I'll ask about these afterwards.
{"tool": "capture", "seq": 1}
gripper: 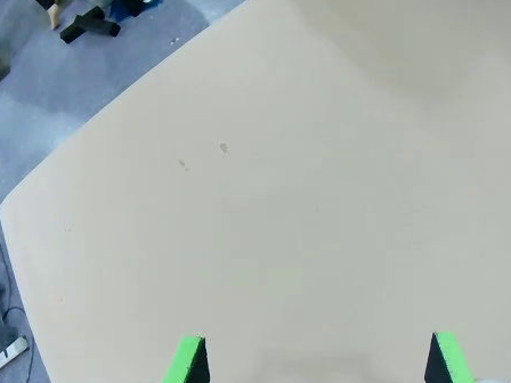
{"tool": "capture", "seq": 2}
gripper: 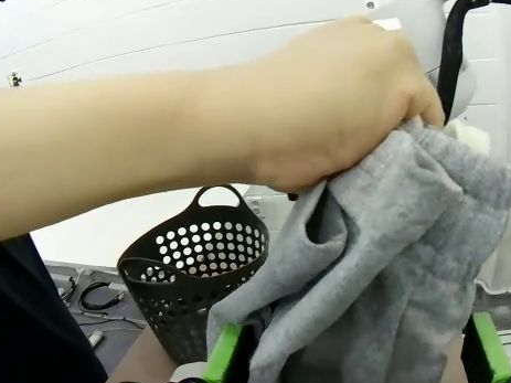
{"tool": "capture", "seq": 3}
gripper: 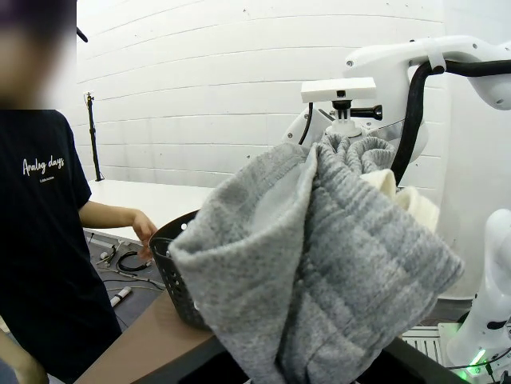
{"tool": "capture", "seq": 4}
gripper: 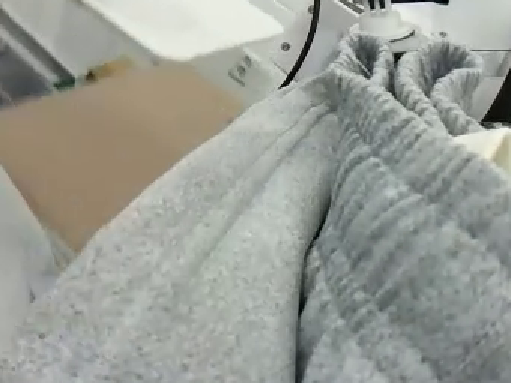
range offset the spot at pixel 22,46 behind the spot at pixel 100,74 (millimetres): 335
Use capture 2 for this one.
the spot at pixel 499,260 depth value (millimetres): 1689
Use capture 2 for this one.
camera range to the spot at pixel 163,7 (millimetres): 1683
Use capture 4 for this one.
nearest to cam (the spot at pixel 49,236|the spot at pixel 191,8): spot at pixel 49,236
